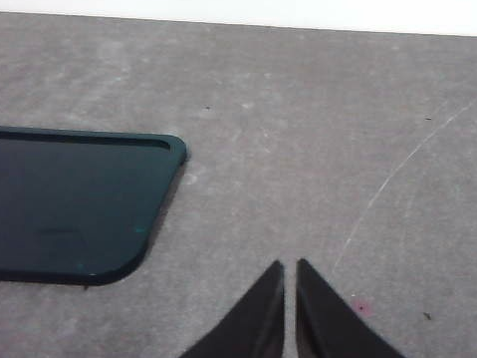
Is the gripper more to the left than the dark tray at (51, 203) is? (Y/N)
N
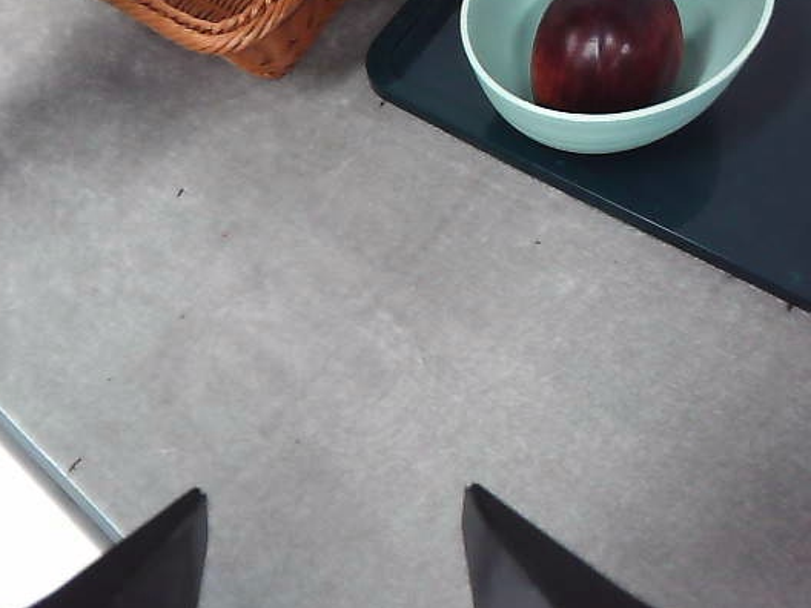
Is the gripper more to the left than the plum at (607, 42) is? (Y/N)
Y
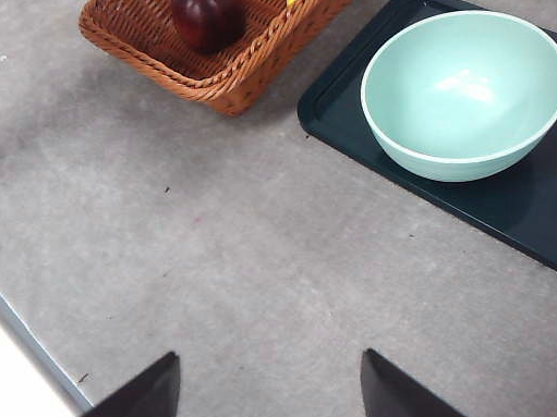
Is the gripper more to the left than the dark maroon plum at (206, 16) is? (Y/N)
N
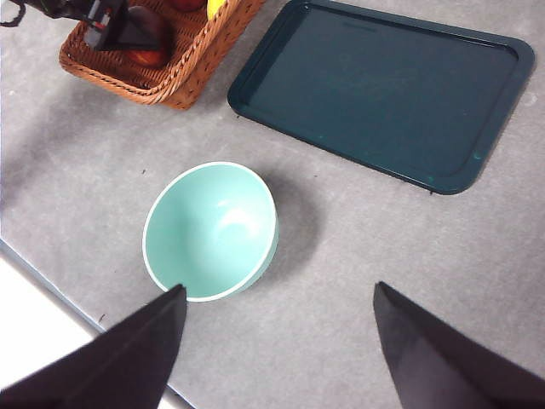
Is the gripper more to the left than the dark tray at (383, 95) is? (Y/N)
Y
